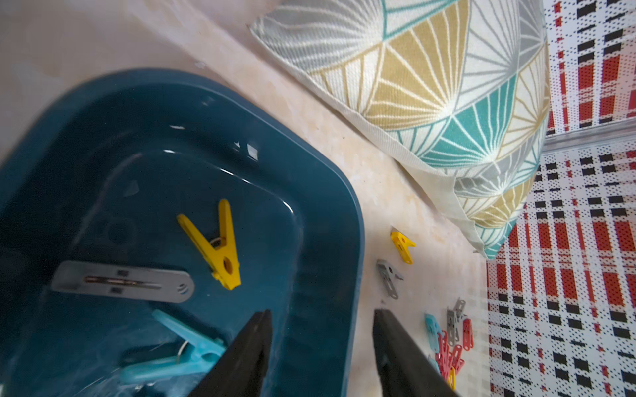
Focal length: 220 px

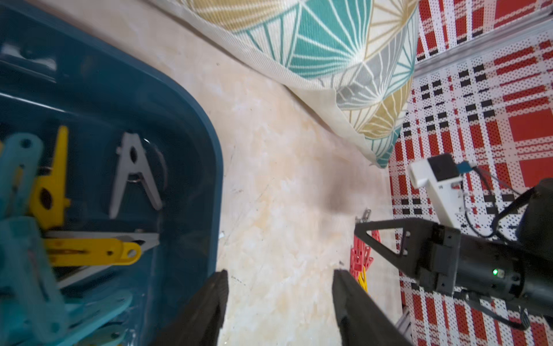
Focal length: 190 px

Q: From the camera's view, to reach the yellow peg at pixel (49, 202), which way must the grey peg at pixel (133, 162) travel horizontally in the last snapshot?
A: Left.
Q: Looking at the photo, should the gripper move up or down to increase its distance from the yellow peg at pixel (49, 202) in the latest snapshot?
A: Down.
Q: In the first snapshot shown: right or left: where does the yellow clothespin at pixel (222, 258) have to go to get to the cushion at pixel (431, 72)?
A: Right.
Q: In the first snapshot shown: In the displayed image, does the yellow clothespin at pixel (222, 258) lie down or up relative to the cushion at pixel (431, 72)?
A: Down.
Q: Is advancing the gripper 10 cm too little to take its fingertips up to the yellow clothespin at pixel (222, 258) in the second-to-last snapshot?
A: No.
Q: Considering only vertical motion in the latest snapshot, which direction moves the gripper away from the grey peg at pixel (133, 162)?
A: Down.
